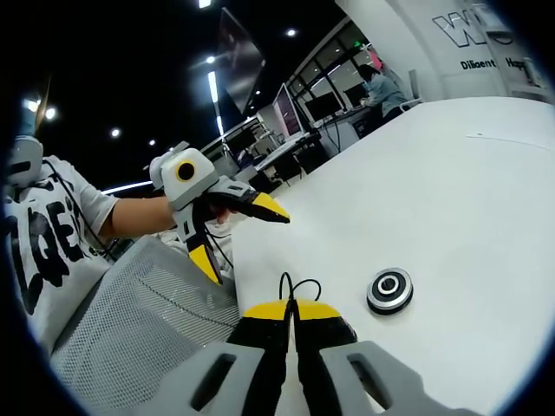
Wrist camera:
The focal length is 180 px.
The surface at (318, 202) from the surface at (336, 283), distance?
That's roughly 0.23 metres.
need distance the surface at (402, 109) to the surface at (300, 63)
Somewhere around 3.10 metres.
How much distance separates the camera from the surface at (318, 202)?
The surface at (318, 202) sits about 0.40 metres away.
